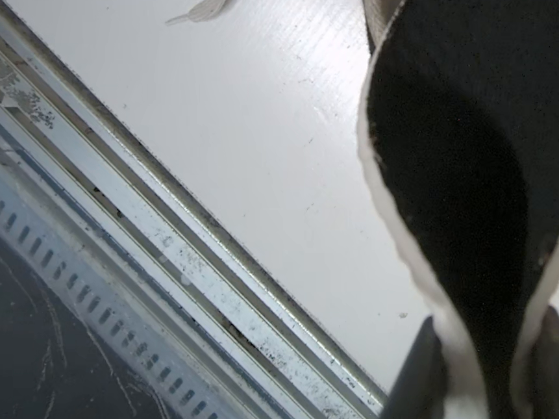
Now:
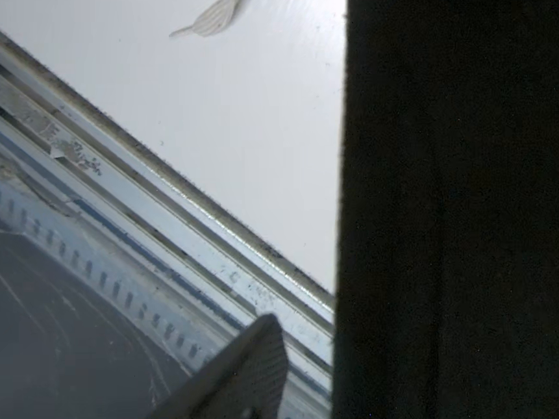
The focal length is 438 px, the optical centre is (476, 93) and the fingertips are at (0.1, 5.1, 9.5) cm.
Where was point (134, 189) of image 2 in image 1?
[84, 146]
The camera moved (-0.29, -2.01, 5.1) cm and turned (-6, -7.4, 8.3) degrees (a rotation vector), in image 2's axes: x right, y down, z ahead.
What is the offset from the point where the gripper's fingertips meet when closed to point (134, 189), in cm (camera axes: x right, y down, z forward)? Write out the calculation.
Same point in image 1: (84, 146)
Lens distortion: small
With the camera's turn undone = (84, 146) rotated by (6, 7.4, -8.3) degrees = (187, 143)
Shift in x = 187 - 134 = 53 px
Pixels from centre = 187 - 476 = -289 px
Depth = (focal length * move right - pixels from centre * move ahead) / shift = (438 * (-0.29) - (-289) * 5.1) / 53 = (-127.02 - (-1473.9)) / 53 = 1346.88 / 53 = 25.4 cm
Right of the camera ≈ -20.0 cm
Down from the camera ≈ 5.2 cm
Offset = (right, down, depth) - fingertips = (-20.0, 5.2, 25.4) - (0.1, 5.1, 9.5) = (-20.1, 0.1, 15.9) cm
Is that point where the fingertips would close? no
